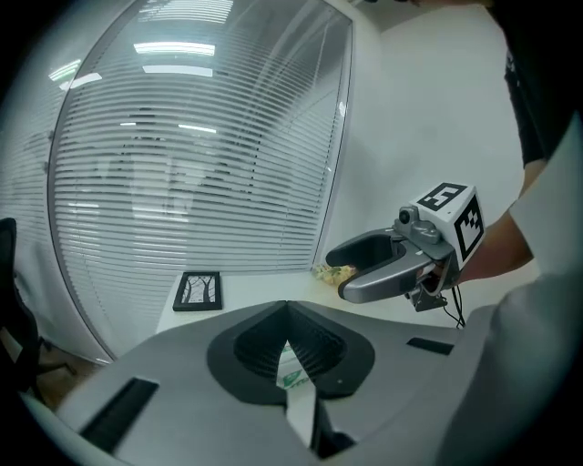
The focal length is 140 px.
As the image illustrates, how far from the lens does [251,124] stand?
360 mm

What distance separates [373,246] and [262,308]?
18.2 cm

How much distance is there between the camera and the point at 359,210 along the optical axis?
592 mm

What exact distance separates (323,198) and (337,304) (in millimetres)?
421

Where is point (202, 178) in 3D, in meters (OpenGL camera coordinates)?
(-0.263, 0.165, -0.355)

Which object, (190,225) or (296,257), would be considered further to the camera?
(296,257)

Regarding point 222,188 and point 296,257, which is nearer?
point 222,188

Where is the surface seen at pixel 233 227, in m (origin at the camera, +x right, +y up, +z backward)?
(-0.192, 0.020, -0.443)

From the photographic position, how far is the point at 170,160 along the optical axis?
29.5 cm

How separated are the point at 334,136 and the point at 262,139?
314 mm

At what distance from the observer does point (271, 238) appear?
518 millimetres

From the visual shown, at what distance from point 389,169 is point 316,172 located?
355 mm

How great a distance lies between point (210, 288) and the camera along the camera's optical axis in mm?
354

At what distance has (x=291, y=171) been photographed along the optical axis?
18.69 inches

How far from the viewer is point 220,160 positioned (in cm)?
36.1

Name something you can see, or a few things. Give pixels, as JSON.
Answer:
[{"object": "pack", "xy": [293, 376]}]

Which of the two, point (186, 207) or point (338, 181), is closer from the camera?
point (186, 207)

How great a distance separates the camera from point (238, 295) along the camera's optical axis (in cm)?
37.5
